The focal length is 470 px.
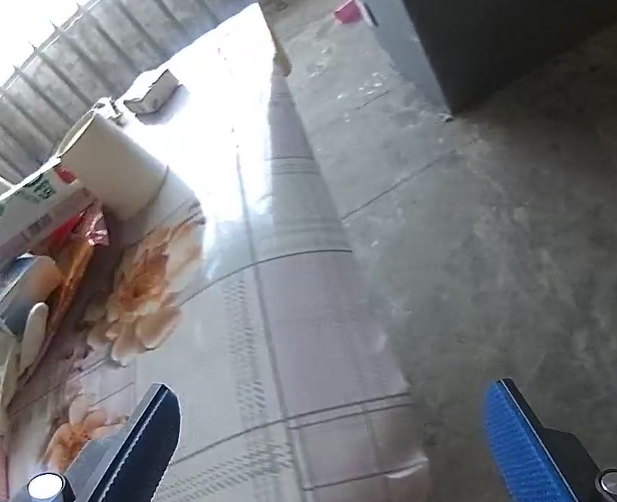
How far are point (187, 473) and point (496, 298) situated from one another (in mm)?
577

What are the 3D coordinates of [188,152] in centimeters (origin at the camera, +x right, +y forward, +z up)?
(-10.2, 37.6, 8.3)

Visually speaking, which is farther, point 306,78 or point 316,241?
point 306,78

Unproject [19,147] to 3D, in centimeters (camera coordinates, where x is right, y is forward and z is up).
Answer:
(-152.1, 204.9, 55.7)

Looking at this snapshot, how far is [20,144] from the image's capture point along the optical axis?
2.040 metres

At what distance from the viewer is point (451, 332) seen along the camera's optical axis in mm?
665

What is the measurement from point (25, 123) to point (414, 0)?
2.060 m

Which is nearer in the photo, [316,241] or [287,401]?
[287,401]

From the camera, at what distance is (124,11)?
1.760 m

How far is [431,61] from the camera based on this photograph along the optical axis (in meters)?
0.826

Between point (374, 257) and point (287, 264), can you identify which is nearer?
point (287, 264)

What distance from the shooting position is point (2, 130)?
1954mm

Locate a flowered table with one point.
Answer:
[276,319]

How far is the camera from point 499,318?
636mm

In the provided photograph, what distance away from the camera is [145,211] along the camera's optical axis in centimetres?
36.1

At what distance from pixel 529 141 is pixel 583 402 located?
498 millimetres

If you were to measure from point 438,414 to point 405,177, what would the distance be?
1.567 feet

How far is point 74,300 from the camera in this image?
13.66 inches
